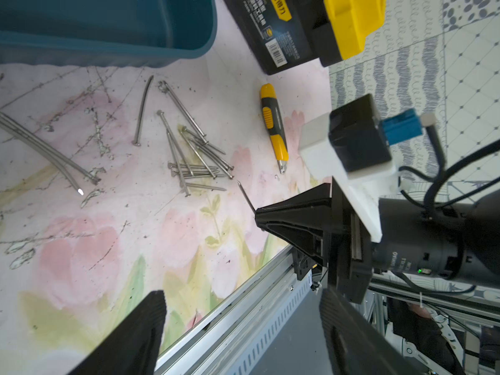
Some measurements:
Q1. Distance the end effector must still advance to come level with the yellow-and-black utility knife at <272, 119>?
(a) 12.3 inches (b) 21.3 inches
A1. a

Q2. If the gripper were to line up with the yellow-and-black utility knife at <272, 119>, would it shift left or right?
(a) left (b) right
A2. b

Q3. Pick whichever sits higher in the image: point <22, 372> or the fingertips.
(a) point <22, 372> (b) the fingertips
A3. b

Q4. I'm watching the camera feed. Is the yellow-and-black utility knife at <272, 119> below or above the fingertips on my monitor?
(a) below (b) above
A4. b

